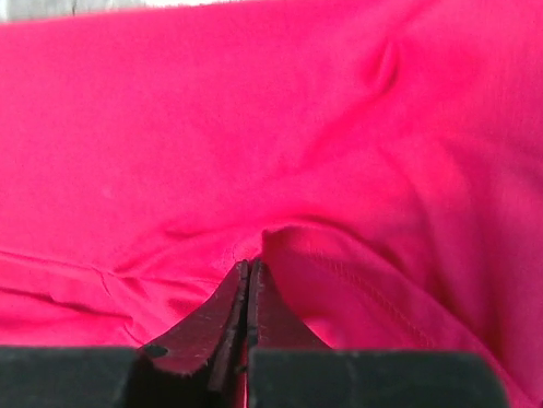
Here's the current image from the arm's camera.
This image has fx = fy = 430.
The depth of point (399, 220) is 0.144 m.
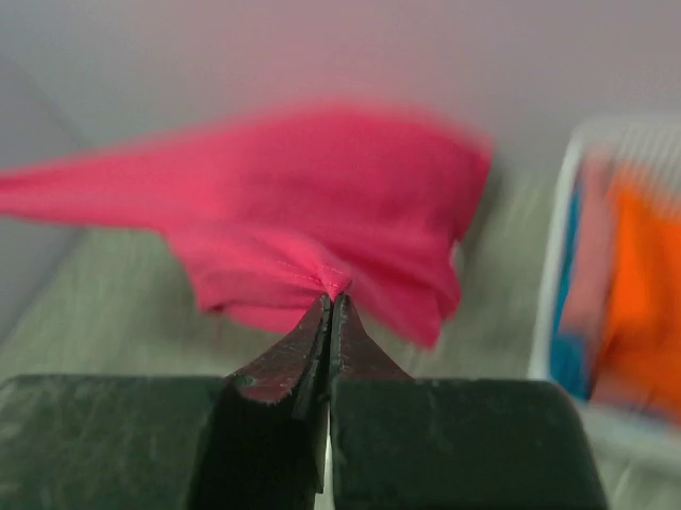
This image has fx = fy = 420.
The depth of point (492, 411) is 0.032 m.
